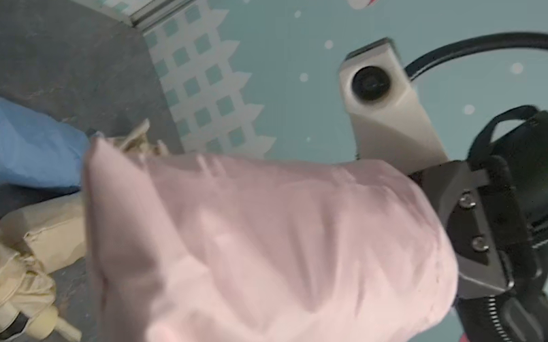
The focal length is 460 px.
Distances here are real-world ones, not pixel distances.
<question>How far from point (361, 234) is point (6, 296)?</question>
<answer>27.1 cm</answer>
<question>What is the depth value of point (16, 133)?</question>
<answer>35.7 cm</answer>
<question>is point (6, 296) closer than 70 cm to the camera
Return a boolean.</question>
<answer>True</answer>
